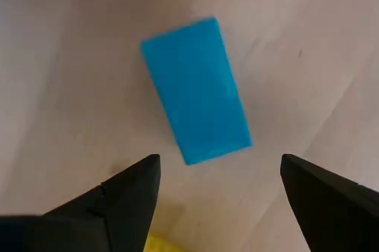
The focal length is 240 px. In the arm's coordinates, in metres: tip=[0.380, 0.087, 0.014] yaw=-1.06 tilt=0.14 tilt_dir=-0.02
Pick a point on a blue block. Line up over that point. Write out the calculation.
Blue block: at (196, 101)
Going straight down, the gripper lands at: (221, 155)
Error right in the image ~ -0.012 m
Error up in the image ~ 0.027 m
Image right, in the arm's axes = (cos(yaw), sin(yaw)) = (cos(-1.06), sin(-1.06)) = (0.489, -0.872)
Image up, in the arm's axes = (-sin(yaw), cos(yaw)) = (0.872, 0.489)
Move = error right * image right + error up * image up = -0.012 * (0.489, -0.872) + 0.027 * (0.872, 0.489) = (0.018, 0.024) m
Target = tip + move = (0.380, 0.087) + (0.018, 0.024) = (0.398, 0.111) m
Distance to move = sqrt(0.018**2 + 0.024**2) = 0.030 m
Lined up to begin with (within 0.02 m)? 0.030 >= 0.02, so no
